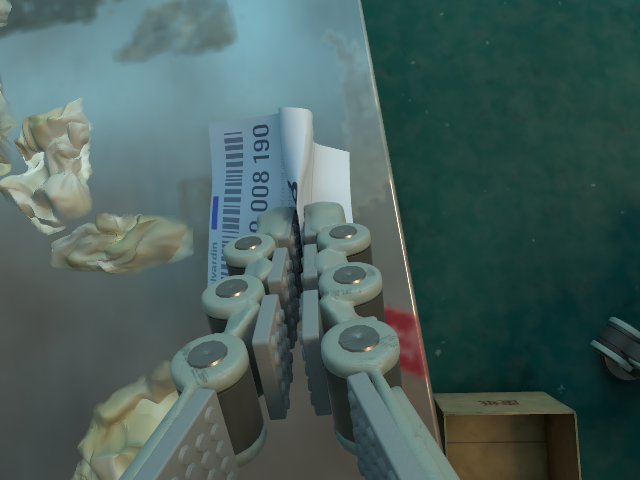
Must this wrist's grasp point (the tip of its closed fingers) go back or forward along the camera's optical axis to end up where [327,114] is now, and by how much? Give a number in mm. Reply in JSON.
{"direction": "forward", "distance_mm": 107}

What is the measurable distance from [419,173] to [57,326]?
35.04 inches

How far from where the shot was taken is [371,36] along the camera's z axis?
1083mm

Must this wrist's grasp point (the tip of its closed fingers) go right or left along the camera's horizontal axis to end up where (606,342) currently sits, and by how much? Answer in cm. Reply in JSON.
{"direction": "right", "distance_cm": 49.3}

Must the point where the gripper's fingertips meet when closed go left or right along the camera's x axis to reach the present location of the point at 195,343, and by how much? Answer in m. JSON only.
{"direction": "left", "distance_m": 0.020}

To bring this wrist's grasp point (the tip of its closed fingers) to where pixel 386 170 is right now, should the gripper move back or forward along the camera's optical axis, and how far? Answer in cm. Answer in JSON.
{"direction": "forward", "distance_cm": 10.2}

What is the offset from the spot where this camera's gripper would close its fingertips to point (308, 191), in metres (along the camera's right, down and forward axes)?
(0.001, -0.023, 0.020)

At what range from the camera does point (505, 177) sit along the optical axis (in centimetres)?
103.5

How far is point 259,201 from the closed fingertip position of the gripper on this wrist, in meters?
0.04

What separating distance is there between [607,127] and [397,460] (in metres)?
1.17

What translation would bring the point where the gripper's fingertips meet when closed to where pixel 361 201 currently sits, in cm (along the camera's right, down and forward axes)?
(2.7, -2.6, 10.2)

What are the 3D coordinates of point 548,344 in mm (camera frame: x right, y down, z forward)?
(476, 218, 1002)

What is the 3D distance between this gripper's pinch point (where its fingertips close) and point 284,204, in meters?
0.03

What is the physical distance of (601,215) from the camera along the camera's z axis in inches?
39.92

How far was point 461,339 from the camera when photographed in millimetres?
1017

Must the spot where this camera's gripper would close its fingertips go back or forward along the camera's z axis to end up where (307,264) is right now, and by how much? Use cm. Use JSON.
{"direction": "back", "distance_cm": 2.7}

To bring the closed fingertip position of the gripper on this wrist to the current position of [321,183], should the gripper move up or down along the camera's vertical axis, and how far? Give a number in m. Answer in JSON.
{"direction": "up", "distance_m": 0.026}

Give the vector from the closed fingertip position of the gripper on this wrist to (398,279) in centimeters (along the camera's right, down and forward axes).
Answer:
(4.6, 1.5, 9.7)

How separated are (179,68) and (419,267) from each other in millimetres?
838

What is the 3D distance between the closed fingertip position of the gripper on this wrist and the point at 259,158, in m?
0.05
